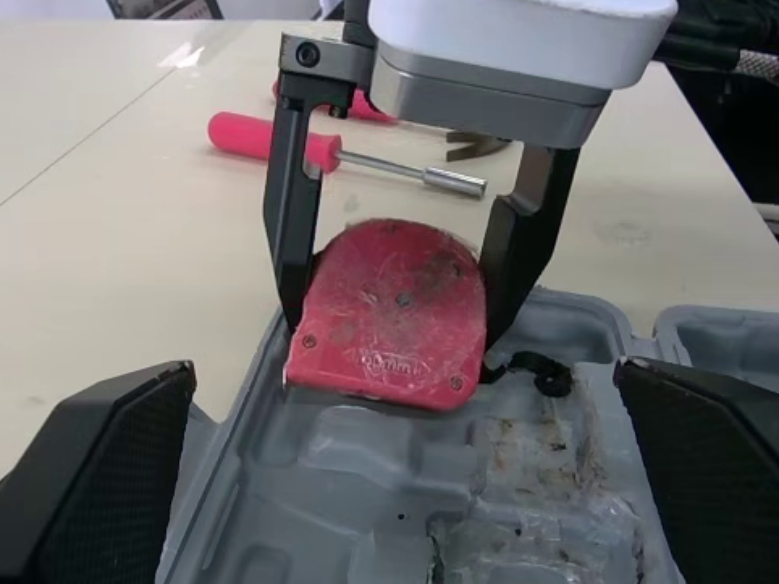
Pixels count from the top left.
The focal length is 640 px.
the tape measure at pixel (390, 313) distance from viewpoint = 0.191 m
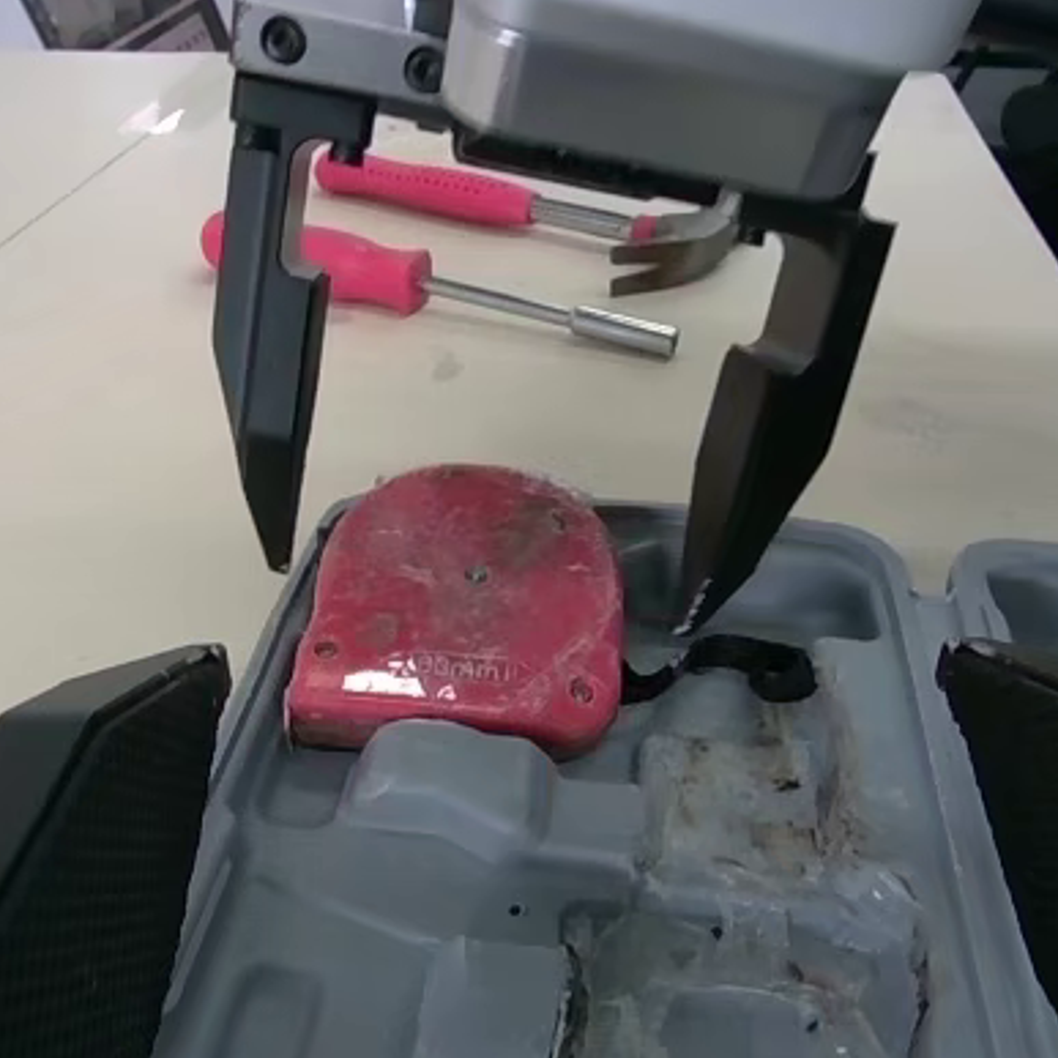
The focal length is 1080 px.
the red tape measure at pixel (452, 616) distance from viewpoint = 0.197 m
